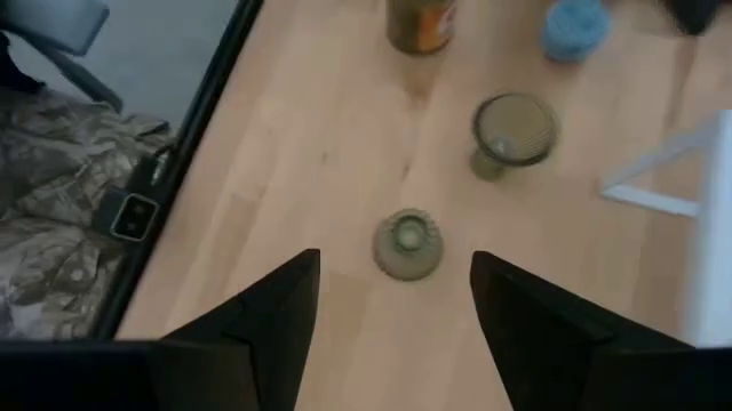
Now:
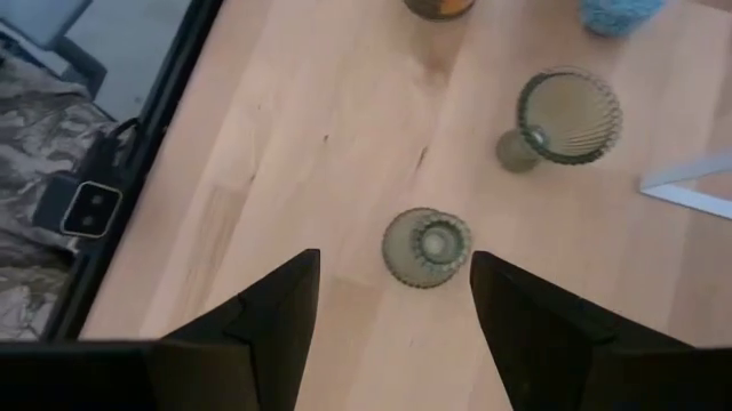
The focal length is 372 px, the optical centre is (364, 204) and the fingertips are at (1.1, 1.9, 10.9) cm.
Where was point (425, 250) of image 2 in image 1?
[402, 243]
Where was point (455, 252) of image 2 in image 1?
[425, 242]
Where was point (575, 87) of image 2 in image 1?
[521, 105]
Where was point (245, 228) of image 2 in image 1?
[258, 233]
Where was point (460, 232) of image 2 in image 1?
[426, 224]
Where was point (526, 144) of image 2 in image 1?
[482, 152]
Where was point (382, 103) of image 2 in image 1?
[372, 125]
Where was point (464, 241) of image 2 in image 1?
[431, 231]
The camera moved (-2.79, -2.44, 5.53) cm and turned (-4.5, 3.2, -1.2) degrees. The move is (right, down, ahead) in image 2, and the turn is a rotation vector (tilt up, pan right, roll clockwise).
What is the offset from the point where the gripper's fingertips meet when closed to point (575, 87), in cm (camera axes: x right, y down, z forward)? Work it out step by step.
In image 1: (521, 105)
Lens distortion: small
Without the rotation = (521, 105) rotated by (4.5, -3.2, 1.2) degrees = (503, 79)
Disparity in x = 503 - 575 = -72 px
Pixels from centre = 503 - 364 = 139 px
Depth = (focal length * move right - pixels from centre * move ahead) / disparity = (372 * (-2.79) - 139 * 5.53) / (-72) = (-1037.88 - 768.67) / (-72) = -1806.55 / (-72) = 25.1 cm
Right of the camera: about 14.4 cm
Down from the camera: about -8.0 cm
From the fingertips = (right, down, depth) - fingertips = (14.4, -8.0, 25.1) - (1.1, 1.9, 10.9) = (13.3, -9.9, 14.2) cm
Between the fingers? no
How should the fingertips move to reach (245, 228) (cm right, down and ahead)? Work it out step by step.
In image 1: (258, 233)
Lens distortion: small
Without the rotation = (258, 233) rotated by (4.5, -3.2, 1.2) degrees = (235, 201)
Disparity in y = 201 - 228 = -27 px
Pixels from centre = 201 - 204 = -3 px
Depth = (focal length * move down - pixels from centre * move ahead) / disparity = (372 * (-2.44) - (-3) * 5.53) / (-27) = (-907.68 - (-16.59)) / (-27) = -891.09 / (-27) = 33.0 cm
Right of the camera = (x - centre x) * depth / focal length = (245 - 364) * 33.0 / 372 = -10.6 cm
Down from the camera = (y - centre y) * depth / focal length = (228 - 204) * 33.0 / 372 = 2.1 cm
From the fingertips = (right, down, depth) - fingertips = (-10.6, 2.1, 33.0) - (1.1, 1.9, 10.9) = (-11.7, 0.2, 22.1) cm
Between the fingers? no
